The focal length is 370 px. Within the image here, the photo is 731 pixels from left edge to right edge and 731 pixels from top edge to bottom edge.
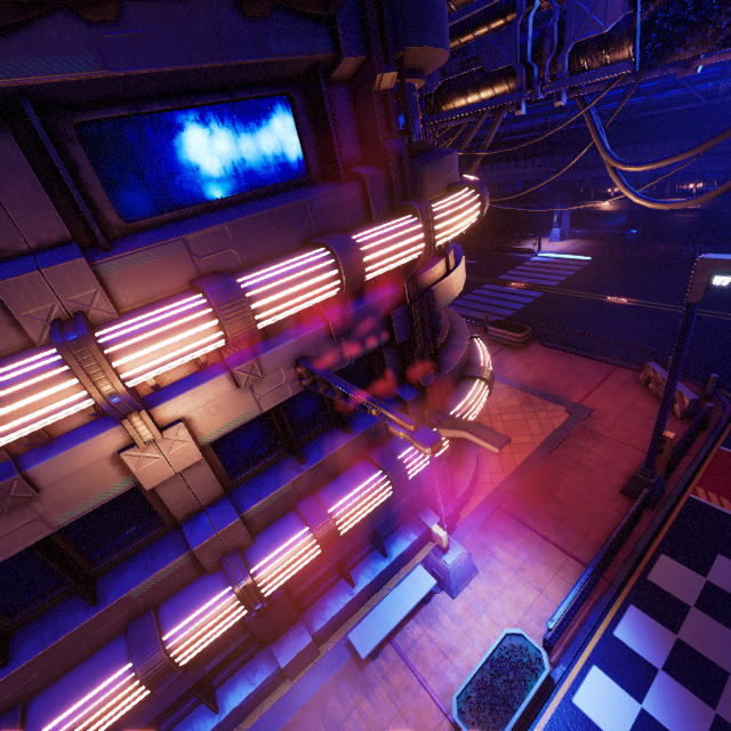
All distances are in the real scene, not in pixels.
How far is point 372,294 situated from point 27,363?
5.08m

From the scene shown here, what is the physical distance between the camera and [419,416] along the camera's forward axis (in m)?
8.76

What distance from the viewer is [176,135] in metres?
5.00

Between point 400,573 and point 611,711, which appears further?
point 400,573

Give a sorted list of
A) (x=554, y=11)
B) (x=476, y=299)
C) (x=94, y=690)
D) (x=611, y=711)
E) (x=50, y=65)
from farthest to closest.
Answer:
1. (x=476, y=299)
2. (x=554, y=11)
3. (x=611, y=711)
4. (x=94, y=690)
5. (x=50, y=65)

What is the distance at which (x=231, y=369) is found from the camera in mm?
5629

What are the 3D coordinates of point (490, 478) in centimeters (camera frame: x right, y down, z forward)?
(434, 390, 1268)

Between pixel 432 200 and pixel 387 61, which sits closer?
pixel 387 61

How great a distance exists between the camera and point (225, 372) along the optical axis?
18.6 ft

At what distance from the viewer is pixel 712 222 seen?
2497cm

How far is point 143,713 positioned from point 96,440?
568 cm

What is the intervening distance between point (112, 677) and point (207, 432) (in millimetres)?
3784

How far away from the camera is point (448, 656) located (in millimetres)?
8672

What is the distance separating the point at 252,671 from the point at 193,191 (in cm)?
1024

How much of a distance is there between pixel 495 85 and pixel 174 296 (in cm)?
1103

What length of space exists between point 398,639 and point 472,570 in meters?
2.57

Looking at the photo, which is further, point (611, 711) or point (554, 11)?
point (554, 11)

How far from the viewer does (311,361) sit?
20.2ft

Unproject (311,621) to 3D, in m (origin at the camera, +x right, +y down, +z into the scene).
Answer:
(-1.37, 6.48, 9.24)

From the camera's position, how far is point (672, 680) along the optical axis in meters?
7.70

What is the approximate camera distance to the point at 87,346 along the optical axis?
3770 mm

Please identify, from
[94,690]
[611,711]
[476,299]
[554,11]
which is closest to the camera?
[94,690]

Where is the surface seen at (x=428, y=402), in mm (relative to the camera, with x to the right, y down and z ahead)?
(1481, 867, 8539)
